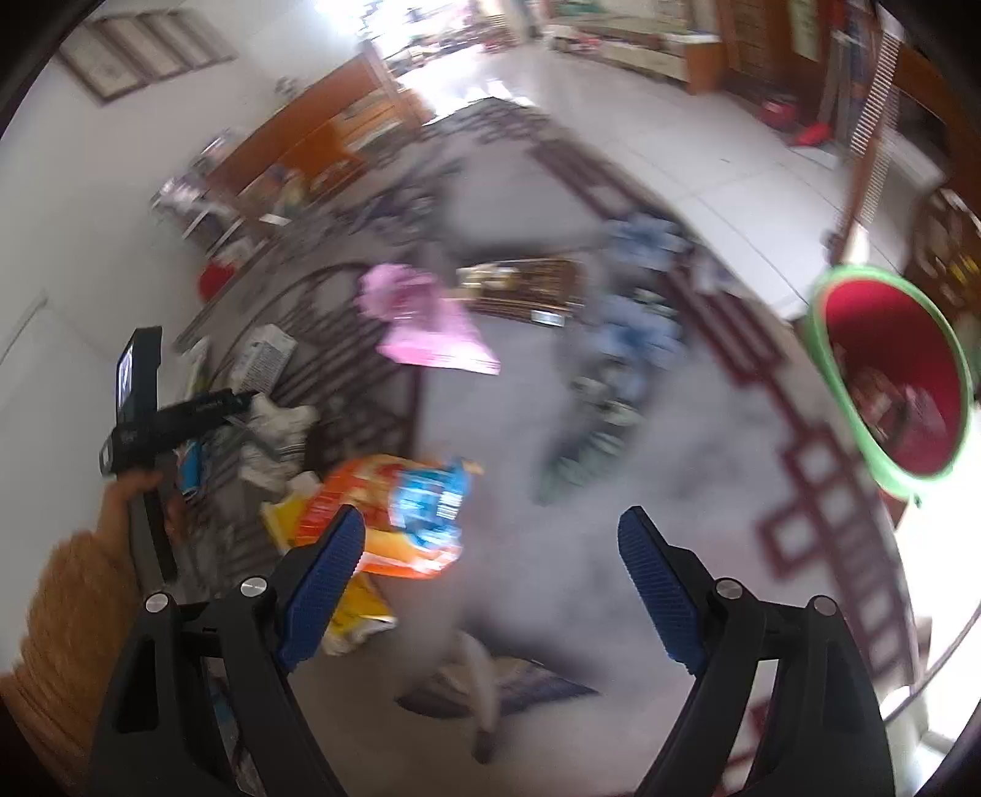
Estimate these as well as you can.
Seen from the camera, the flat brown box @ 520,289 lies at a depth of 248 mm.
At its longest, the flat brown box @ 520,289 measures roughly 85 mm.
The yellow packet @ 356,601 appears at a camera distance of 212 mm.
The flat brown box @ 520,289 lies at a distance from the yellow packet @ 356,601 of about 236 mm.
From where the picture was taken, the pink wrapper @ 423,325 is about 247 mm away.
